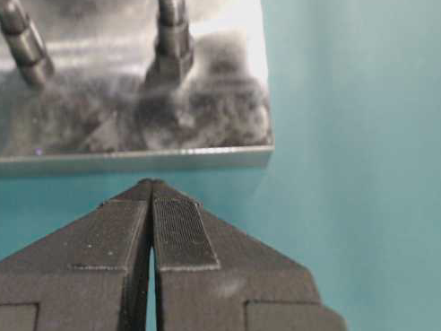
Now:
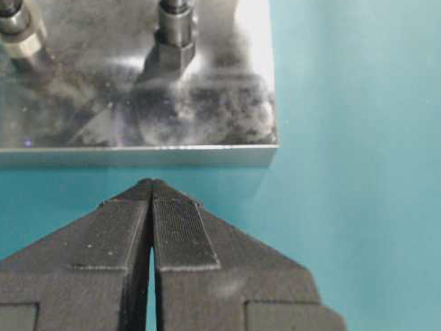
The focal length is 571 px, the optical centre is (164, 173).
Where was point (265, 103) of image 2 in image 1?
[261, 107]
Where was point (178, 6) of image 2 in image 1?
[175, 22]
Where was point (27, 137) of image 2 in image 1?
[38, 146]
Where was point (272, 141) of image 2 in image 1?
[268, 142]
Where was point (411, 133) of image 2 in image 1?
[401, 131]
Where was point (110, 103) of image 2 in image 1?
[115, 112]
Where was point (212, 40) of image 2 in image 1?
[209, 50]
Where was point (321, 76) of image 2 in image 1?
[313, 80]
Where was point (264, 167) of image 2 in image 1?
[262, 167]
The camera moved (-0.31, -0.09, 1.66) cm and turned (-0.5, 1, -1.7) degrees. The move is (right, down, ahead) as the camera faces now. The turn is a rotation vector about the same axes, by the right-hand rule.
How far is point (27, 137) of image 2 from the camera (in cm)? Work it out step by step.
Match in image 1: (38, 146)
Lens distortion: small
Corrected for the turn = (38, 146) rotated by (0.5, -1, 1.7) degrees = (28, 137)
Shift in x = 28 - 27 = 1 px, too small to triangulate
Estimated depth: about 25.2 cm
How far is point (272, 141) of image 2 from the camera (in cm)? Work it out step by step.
Match in image 1: (268, 142)
Lens distortion: small
Corrected for the turn = (268, 142) rotated by (0.5, -1, 1.7) degrees = (259, 140)
Shift in x = 259 - 272 = -13 px
Pixels from centre = 259 - 164 = 95 px
Depth = (focal length * move right - pixels from centre * move ahead) / shift = (571 * (-0.31) - 95 * 1.66) / (-13) = (-177.01 - 157.7) / (-13) = -334.71 / (-13) = 25.7 cm
